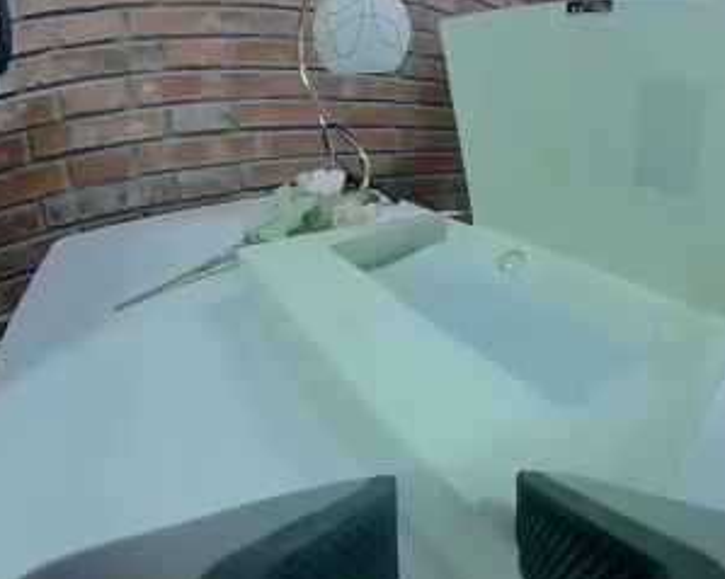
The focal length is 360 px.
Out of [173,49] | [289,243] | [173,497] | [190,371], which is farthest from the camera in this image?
[173,49]

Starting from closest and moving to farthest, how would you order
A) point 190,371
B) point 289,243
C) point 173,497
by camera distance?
point 173,497, point 190,371, point 289,243

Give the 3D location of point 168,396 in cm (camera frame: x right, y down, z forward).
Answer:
(-13.4, 7.0, 24.2)

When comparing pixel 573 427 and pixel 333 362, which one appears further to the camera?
pixel 333 362

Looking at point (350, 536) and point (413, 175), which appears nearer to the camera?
point (350, 536)

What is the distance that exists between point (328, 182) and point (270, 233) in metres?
0.091

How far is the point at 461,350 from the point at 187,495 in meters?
0.161

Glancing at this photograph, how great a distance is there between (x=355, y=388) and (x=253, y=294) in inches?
6.78

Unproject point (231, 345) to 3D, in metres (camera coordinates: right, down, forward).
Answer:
(-0.105, 0.043, 0.293)

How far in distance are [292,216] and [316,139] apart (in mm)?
438

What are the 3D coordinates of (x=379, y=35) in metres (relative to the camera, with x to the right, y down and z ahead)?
(0.007, -0.320, 0.412)

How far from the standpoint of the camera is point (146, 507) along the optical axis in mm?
168

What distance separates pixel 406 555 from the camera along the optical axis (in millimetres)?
140

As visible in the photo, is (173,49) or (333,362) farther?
(173,49)

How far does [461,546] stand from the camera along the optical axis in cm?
11.5

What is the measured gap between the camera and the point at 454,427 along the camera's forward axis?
0.430ft

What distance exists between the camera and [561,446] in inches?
4.46

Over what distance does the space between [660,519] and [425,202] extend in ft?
3.190

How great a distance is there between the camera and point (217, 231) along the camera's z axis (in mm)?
548

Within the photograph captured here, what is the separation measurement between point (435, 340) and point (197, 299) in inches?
10.73

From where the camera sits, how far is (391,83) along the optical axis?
2.597ft

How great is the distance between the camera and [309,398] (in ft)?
0.769

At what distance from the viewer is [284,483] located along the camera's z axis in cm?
18.1
